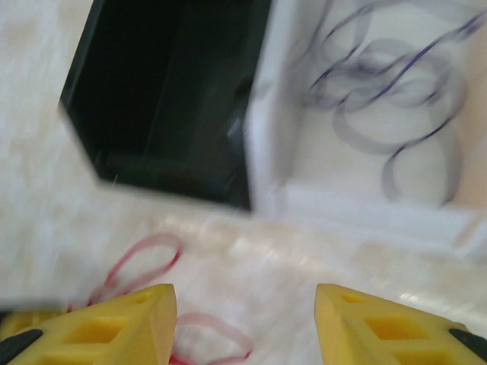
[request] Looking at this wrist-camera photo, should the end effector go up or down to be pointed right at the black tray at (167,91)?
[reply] up
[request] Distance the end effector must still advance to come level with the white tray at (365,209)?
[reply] 0.06 m
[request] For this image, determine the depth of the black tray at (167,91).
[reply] 0.25 m
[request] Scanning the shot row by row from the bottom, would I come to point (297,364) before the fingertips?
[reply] yes
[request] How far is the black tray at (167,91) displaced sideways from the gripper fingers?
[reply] 0.06 m left
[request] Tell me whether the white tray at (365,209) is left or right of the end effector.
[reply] right
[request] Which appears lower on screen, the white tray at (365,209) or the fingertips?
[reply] the fingertips
